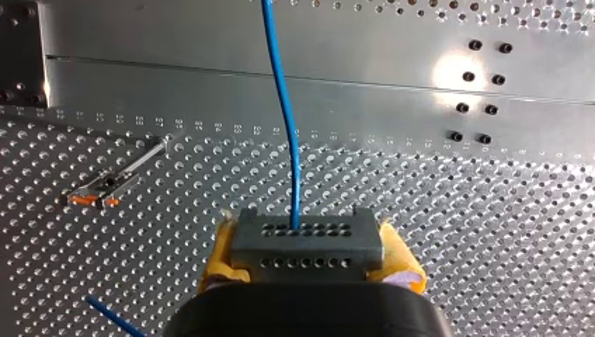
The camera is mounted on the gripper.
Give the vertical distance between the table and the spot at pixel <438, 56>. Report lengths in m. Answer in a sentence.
It's 0.000 meters up.
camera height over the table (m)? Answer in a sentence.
The camera is at 0.432 meters.
